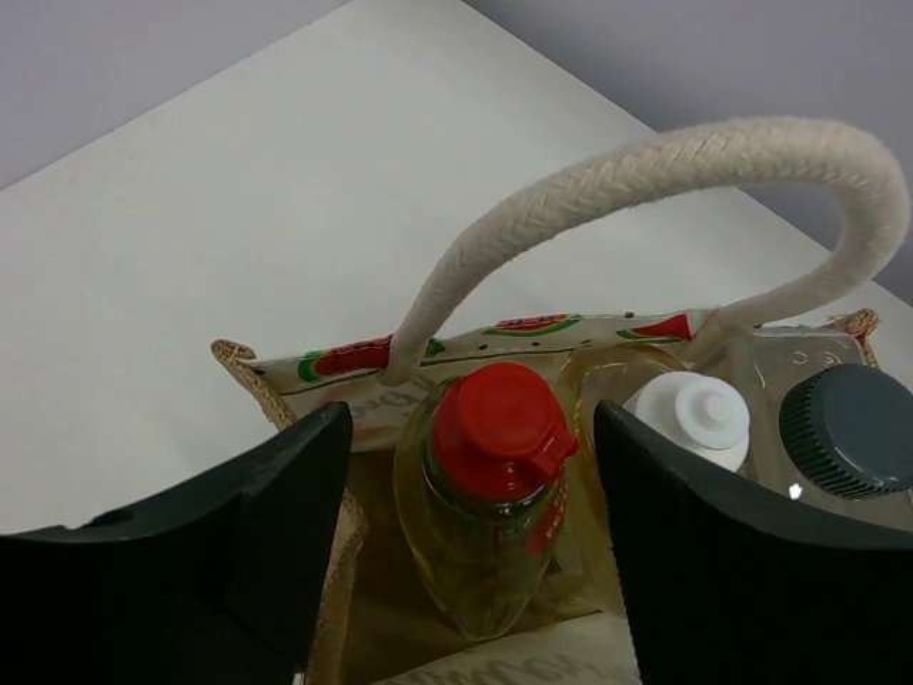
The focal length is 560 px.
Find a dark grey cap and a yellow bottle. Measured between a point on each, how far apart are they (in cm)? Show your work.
Dark grey cap: at (845, 417), depth ≈ 14.7 cm
Yellow bottle: at (482, 448), depth ≈ 12.3 cm
Difference across the image ≈ 9.7 cm
Depth difference = 14.7 - 12.3 = 2.4 cm
Total distance = √(difference across the image² + depth difference²) = √(9.7² + 2.4²) = 10.0 cm
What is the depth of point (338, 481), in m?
0.136
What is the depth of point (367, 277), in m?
0.359
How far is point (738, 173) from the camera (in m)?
0.088
